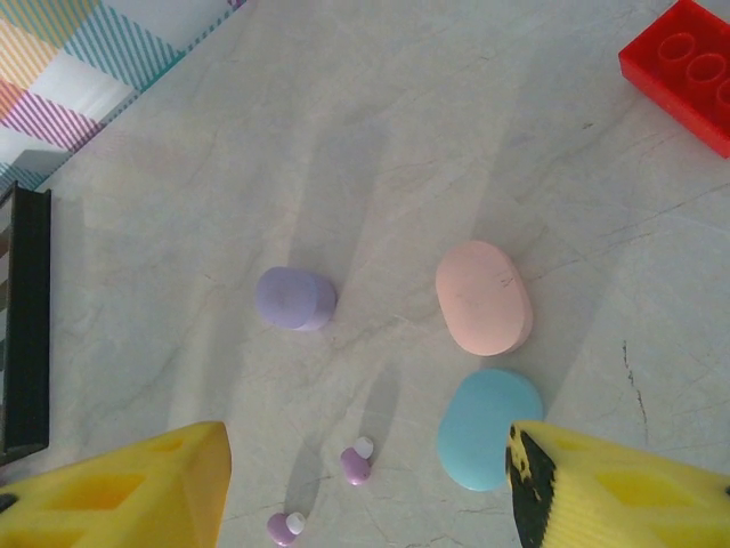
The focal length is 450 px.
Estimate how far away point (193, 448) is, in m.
0.08
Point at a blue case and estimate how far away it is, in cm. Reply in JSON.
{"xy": [487, 428], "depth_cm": 21.2}
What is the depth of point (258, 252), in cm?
36.0
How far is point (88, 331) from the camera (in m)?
0.51
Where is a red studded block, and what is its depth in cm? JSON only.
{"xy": [684, 67], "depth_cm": 18.7}
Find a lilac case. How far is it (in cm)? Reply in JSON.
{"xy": [294, 297], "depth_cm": 29.3}
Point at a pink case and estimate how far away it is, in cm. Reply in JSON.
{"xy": [485, 295], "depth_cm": 22.0}
